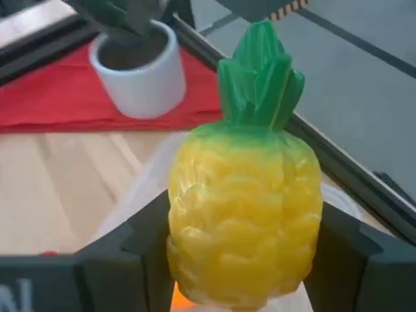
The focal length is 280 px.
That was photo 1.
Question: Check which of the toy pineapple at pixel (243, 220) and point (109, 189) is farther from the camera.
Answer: Point (109, 189), I'd say.

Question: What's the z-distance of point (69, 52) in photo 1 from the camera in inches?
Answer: I'd say 16.7 in.

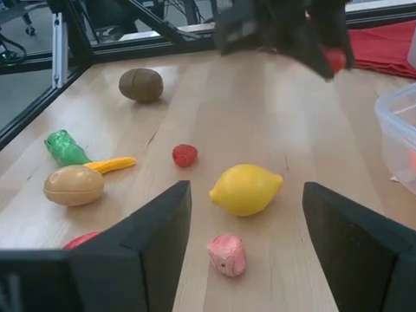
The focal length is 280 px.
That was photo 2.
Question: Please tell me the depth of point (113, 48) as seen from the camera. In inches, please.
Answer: That's 24.7 in.

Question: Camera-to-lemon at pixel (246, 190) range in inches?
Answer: Looks like 8.9 in.

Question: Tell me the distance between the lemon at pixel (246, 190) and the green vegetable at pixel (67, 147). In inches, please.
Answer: Straight line: 8.9 in.

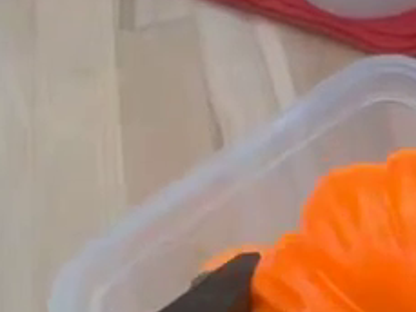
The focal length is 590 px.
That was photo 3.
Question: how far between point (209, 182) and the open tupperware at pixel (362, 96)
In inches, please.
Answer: It's about 2.8 in.

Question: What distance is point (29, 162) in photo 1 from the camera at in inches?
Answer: Around 13.3 in.

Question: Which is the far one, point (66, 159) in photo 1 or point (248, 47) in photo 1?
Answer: Probably point (66, 159) in photo 1.

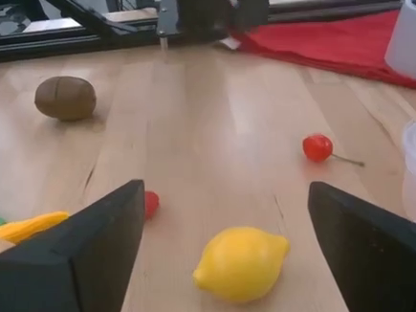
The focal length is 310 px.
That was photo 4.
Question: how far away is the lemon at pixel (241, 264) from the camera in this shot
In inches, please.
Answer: I'd estimate 7.0 in.

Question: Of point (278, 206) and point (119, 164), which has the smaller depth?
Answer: It's point (278, 206).

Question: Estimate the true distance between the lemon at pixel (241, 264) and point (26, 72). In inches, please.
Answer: 18.0 in

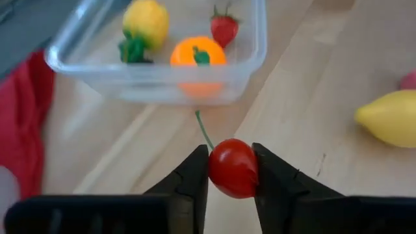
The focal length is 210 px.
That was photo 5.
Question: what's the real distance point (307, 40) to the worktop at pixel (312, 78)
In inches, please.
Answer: Looks like 2.3 in.

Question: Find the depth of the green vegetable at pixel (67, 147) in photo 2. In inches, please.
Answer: Maybe 13.2 in.

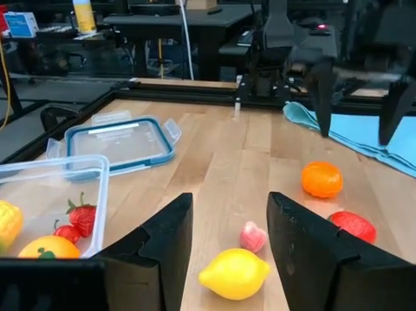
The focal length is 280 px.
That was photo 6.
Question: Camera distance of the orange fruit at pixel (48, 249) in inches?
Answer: 9.5 in, roughly.

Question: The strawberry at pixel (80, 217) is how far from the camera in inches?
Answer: The camera is 12.2 in from the strawberry at pixel (80, 217).

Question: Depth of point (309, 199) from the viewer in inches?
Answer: The depth is 14.7 in.

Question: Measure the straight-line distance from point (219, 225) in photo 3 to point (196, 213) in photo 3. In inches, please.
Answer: approx 0.6 in

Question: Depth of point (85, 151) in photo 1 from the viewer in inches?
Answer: Approximately 13.3 in.

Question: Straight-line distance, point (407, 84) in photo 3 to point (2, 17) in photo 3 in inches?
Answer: That's roughly 10.5 in.

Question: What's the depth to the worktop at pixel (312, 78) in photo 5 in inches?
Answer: The camera is 8.3 in from the worktop at pixel (312, 78) in photo 5.

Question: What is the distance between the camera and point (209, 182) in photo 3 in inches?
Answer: The camera is 9.0 in from point (209, 182) in photo 3.

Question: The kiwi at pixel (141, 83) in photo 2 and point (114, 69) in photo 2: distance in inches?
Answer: About 7.9 in.

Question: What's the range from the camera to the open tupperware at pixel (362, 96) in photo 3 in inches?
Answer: Approximately 9.4 in.

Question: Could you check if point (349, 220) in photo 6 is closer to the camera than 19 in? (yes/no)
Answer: yes

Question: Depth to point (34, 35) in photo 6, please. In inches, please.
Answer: About 74.1 in from the camera.

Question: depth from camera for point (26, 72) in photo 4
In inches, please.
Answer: It's about 18.3 in away.

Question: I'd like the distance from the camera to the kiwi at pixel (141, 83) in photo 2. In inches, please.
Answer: Roughly 16.5 in.

